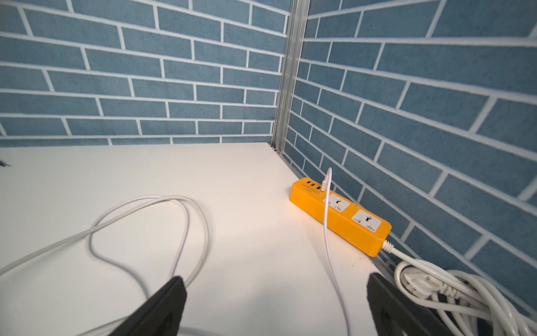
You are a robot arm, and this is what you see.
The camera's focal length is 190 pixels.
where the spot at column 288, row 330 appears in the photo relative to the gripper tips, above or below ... below
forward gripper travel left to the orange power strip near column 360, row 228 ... 5.7 inches
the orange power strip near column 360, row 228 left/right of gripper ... right
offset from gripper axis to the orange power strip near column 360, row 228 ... 4.9 inches to the right, 3.7 inches down
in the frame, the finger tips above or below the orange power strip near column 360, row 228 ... below
